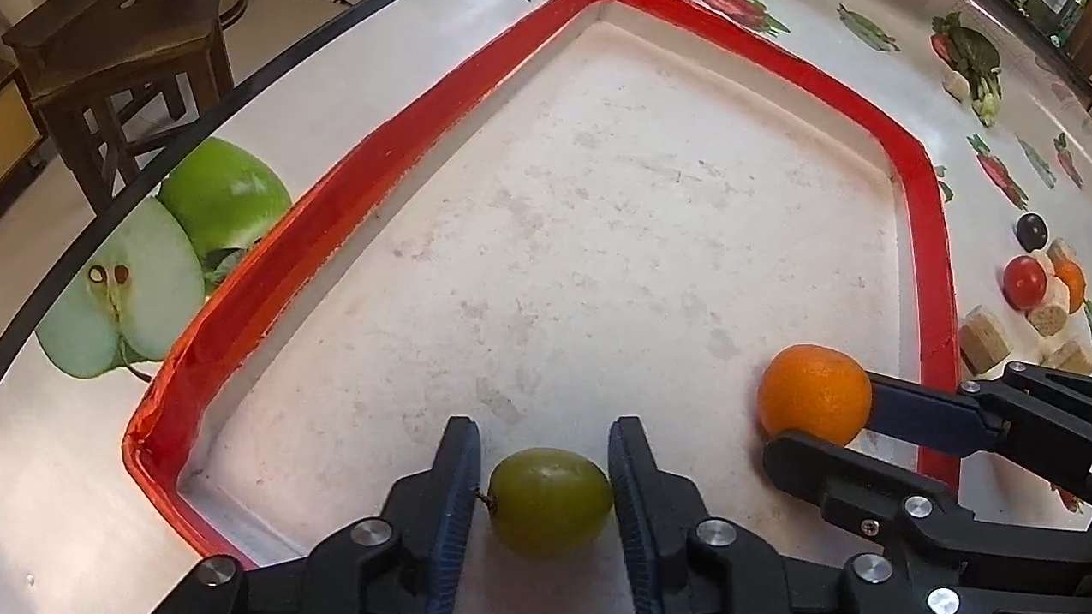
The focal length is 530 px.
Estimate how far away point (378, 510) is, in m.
0.117
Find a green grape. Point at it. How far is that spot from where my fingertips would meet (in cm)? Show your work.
Where the fingertips would meet: at (541, 434), depth: about 13.1 cm
Green grape: at (550, 503), depth: about 10.2 cm
Forward = object depth - fingertip depth = 10.2 - 13.1 = -2.9 cm
Right of the fingertips: about 0.2 cm
Down from the fingertips: about 0.7 cm
Distance = sqrt(forward^2 + right^2 + down^2) = sqrt((-2.9)^2 + 0.2^2 + 0.7^2) = 3.0 cm
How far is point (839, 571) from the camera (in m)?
0.069
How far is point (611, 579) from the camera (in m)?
0.119
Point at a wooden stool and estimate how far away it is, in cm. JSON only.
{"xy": [124, 53], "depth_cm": 60.9}
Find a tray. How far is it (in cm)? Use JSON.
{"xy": [227, 318], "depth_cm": 11.0}
